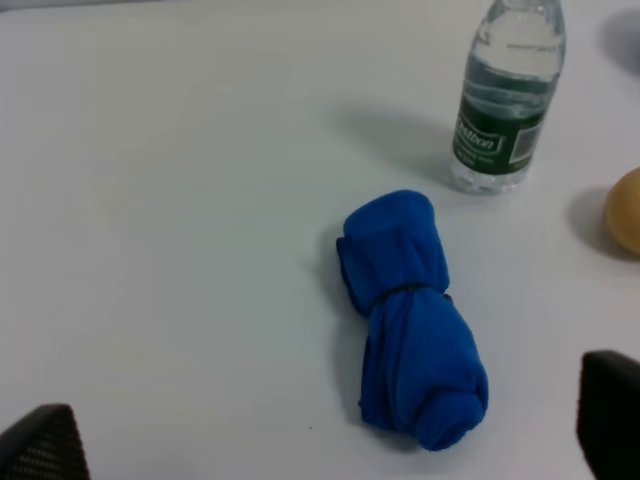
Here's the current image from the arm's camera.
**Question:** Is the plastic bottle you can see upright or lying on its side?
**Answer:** Upright

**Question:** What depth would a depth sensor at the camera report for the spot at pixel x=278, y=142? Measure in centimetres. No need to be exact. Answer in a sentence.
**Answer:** The spot at pixel x=278, y=142 sits 53 cm from the camera.

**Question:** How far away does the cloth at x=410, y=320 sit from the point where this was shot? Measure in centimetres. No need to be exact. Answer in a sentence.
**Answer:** By my estimate, the cloth at x=410, y=320 is 35 cm from the camera.

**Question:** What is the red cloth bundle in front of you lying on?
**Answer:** The cloth is blue, on a white surface.

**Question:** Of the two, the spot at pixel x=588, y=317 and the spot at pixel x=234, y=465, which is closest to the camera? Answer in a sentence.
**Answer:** Measured from the camera, the closer of the spot at pixel x=588, y=317 and the spot at pixel x=234, y=465 is the spot at pixel x=234, y=465.

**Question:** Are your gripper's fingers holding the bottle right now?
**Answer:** No, the bottle is standing on the table away from your fingers.

